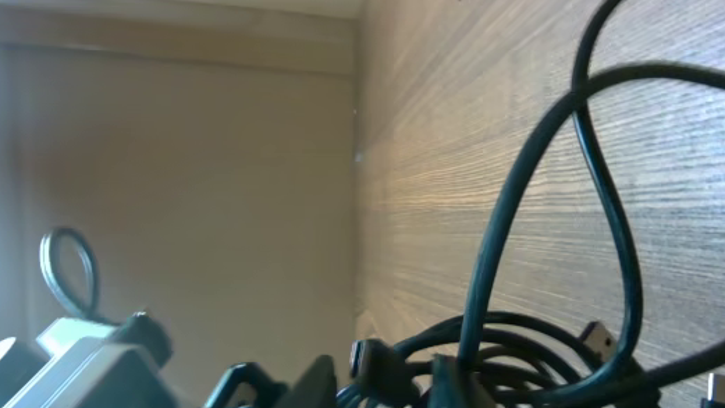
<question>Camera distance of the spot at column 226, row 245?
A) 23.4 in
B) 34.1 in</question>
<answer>B</answer>
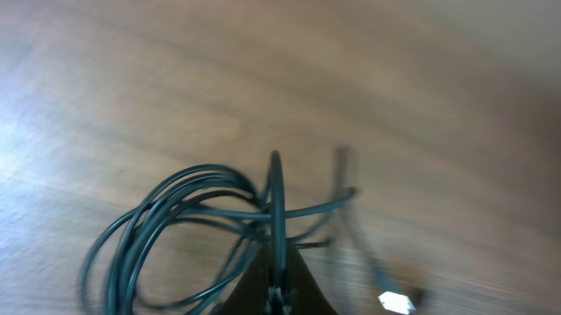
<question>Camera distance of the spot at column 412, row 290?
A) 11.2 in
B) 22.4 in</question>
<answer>A</answer>
